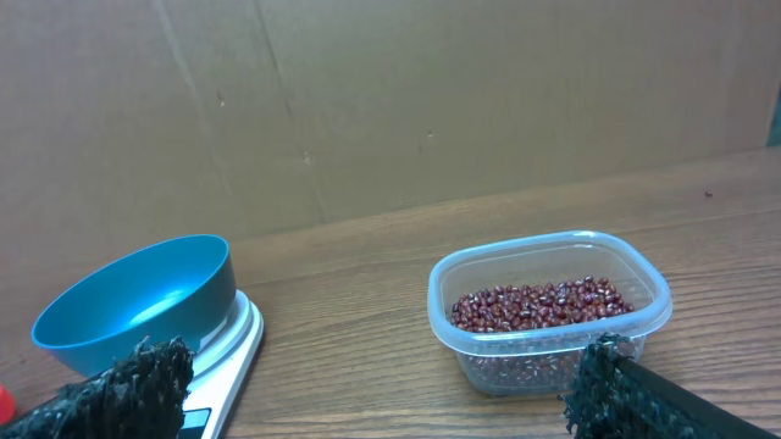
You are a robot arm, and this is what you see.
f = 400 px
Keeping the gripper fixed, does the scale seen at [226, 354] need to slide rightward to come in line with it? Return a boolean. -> True
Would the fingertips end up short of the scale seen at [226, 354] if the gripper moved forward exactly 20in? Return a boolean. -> False
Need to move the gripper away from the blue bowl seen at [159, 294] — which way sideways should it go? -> Right
